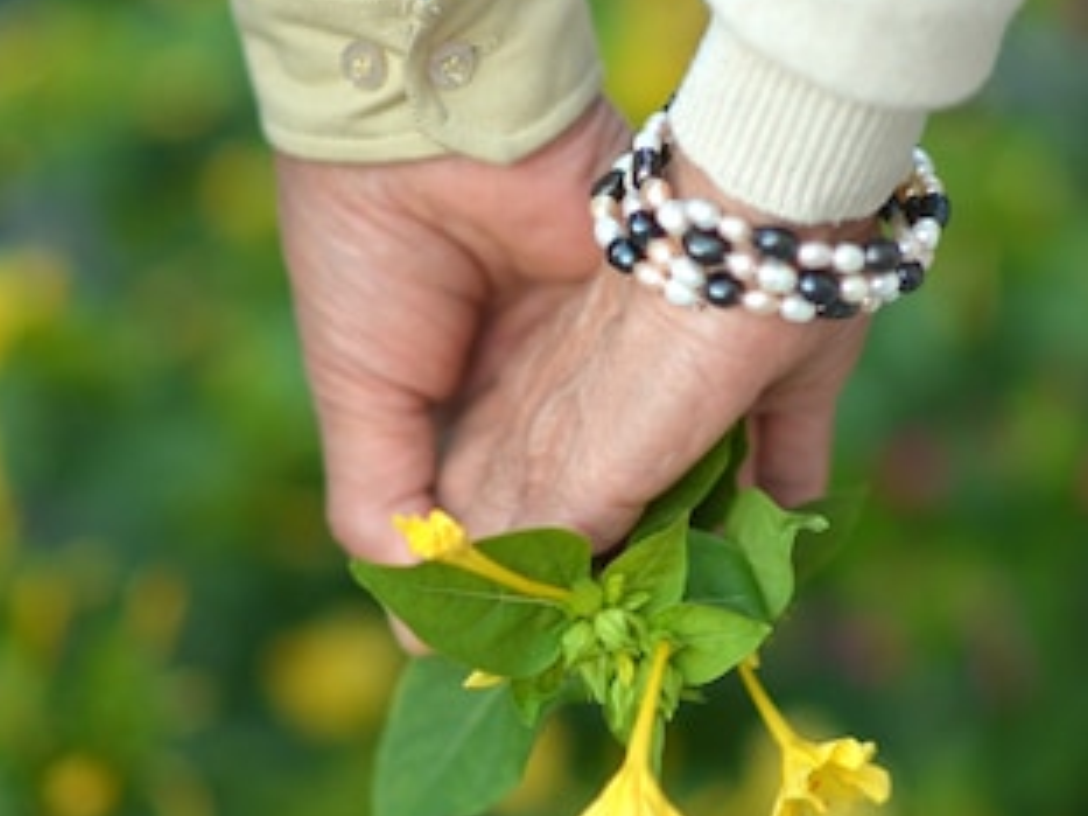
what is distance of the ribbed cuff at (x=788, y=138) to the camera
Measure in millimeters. approximately 1018 millimeters
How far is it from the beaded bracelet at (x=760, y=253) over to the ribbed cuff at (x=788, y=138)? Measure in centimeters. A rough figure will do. approximately 3 centimeters
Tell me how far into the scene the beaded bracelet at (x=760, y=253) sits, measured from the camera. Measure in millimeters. approximately 1036 millimeters
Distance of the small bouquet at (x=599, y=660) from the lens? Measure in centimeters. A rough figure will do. approximately 107 centimeters
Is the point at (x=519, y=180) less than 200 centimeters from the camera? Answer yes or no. yes
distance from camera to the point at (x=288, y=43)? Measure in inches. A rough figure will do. approximately 44 inches
